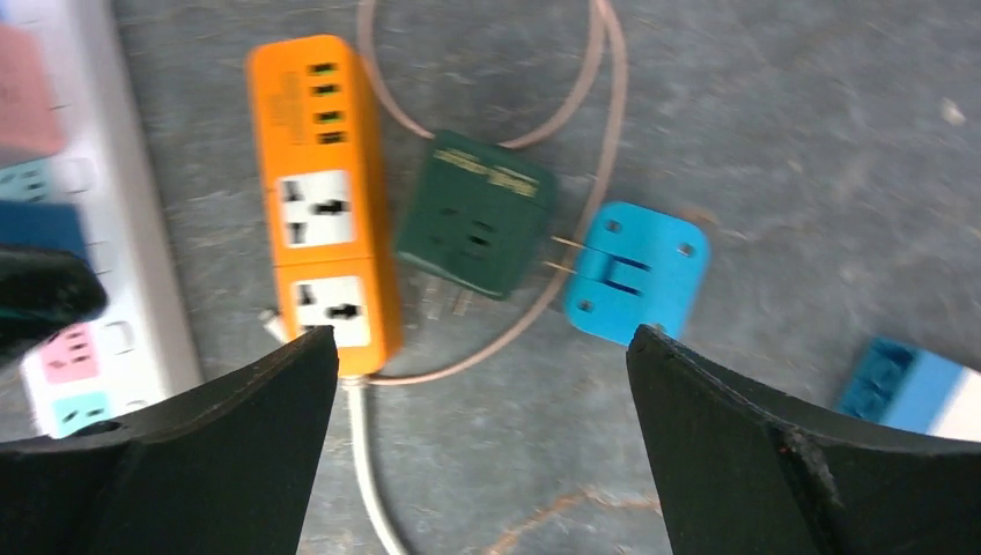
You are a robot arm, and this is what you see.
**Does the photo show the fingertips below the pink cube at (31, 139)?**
yes

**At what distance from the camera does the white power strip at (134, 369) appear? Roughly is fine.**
253 mm

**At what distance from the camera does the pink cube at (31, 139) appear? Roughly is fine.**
232 mm

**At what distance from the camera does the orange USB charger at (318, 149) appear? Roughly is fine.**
231 mm

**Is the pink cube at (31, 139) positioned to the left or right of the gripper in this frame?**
left

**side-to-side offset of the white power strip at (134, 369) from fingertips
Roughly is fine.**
left: 179 mm

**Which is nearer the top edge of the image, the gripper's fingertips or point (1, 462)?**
the gripper's fingertips

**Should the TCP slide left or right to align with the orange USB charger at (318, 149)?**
left

